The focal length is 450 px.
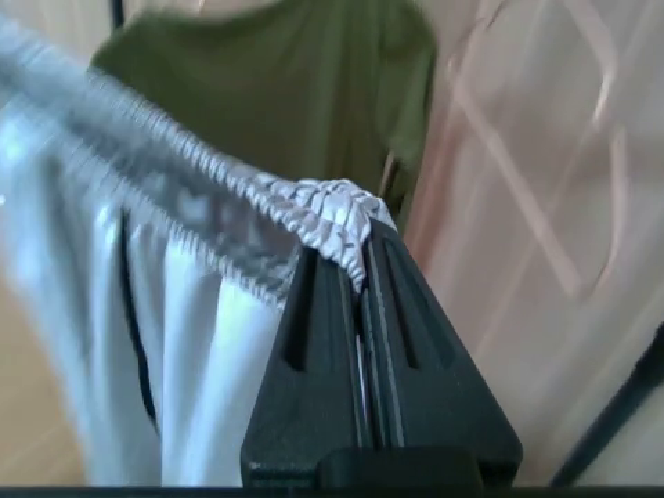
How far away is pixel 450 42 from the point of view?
0.551 m

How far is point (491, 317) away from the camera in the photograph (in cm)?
74.5

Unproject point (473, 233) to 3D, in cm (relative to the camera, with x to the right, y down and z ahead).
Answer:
(21.2, -2.3, 67.8)

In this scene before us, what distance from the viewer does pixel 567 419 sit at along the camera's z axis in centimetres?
78.7

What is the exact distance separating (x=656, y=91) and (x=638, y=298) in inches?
11.06

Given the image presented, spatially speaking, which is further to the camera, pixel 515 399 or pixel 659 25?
pixel 515 399

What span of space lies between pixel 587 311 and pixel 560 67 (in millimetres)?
355

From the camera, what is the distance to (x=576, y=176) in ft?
1.891

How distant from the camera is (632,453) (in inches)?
29.79

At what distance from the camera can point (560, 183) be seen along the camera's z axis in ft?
1.929

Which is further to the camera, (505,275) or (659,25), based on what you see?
(505,275)

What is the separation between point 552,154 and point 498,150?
65 millimetres

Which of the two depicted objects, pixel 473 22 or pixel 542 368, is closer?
pixel 473 22

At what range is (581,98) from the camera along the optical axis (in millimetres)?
526

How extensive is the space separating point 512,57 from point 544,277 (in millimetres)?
317

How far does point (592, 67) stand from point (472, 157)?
169 mm

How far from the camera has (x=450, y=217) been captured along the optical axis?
26.83 inches

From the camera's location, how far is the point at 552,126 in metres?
0.555

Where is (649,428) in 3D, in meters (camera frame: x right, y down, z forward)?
(0.506, 0.286, 0.722)

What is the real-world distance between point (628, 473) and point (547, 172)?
576mm

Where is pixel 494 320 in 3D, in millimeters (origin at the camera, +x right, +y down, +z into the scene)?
(267, 118, 744)
